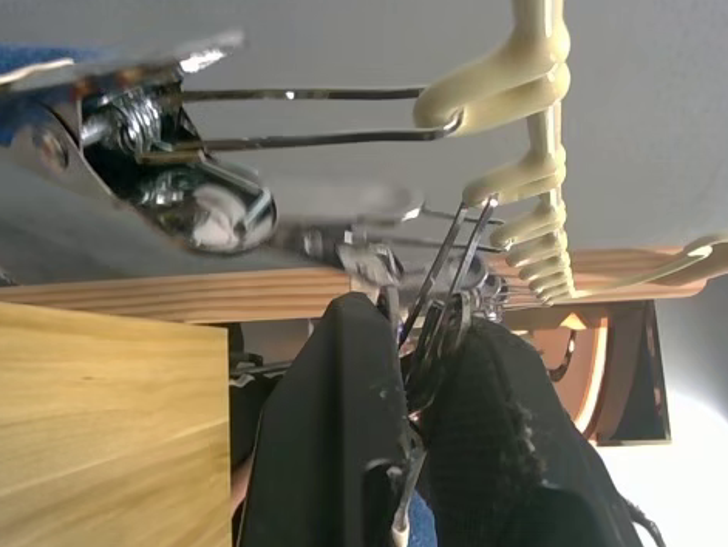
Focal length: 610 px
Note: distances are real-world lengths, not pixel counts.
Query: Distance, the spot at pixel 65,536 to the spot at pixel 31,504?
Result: 3.2 cm
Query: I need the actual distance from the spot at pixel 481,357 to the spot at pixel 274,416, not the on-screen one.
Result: 2.8 cm
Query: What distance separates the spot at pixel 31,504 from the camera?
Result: 31.1 cm
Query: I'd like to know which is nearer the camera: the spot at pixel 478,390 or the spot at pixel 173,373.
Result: the spot at pixel 478,390
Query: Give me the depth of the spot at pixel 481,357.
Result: 7.9 cm
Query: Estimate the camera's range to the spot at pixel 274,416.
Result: 7.1 cm
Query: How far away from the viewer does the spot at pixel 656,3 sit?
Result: 45.3 cm
